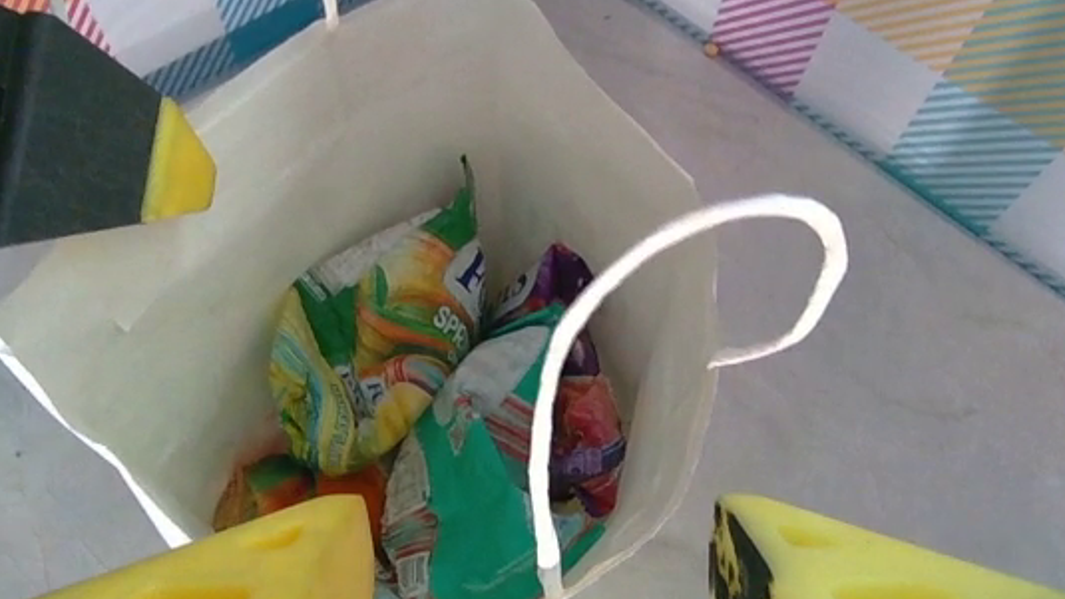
Moving the bag near (136, 329) which way, left or right, would make it less off-centre in the picture? Format: JSON
Answer:
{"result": "right"}
Is the bag near (136, 329) more or less of a hazard to an arm working on the left side of the view than to one on the right? Format: JSON
Answer:
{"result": "more"}
